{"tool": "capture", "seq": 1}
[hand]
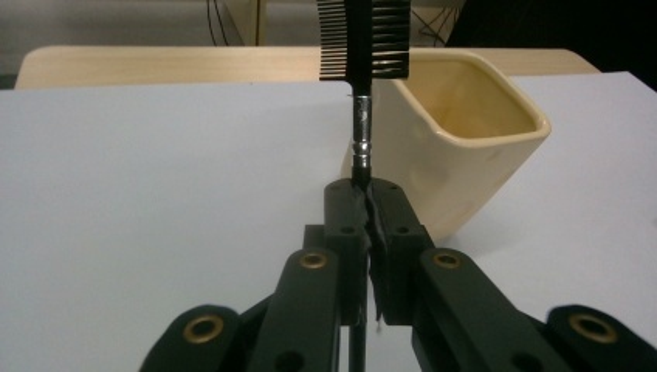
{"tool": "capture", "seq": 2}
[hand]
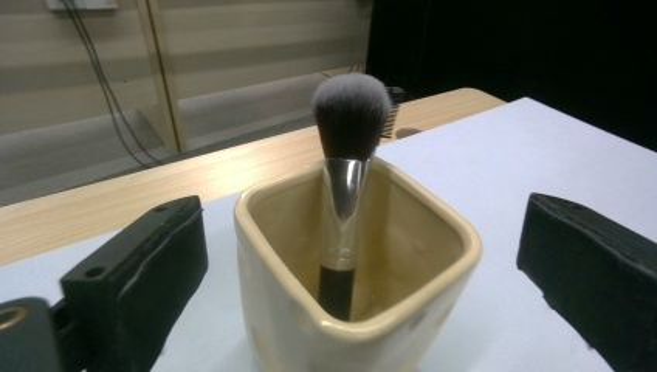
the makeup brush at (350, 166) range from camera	5.8 inches
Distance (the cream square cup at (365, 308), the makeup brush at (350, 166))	4.4 inches
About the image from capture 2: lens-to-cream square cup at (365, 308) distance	8.4 inches
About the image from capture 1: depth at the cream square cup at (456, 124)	9.4 inches
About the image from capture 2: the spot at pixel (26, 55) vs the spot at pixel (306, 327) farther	the spot at pixel (26, 55)
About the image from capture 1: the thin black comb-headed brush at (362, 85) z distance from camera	3.3 inches
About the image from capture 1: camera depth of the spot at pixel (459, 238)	10.2 inches
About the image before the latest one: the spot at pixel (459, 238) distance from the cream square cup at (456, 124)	3.4 inches
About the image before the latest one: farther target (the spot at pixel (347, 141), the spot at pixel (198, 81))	the spot at pixel (198, 81)
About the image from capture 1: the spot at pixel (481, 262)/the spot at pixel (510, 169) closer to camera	the spot at pixel (510, 169)
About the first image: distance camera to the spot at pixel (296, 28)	58.6 inches
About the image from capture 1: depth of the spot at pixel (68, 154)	9.2 inches
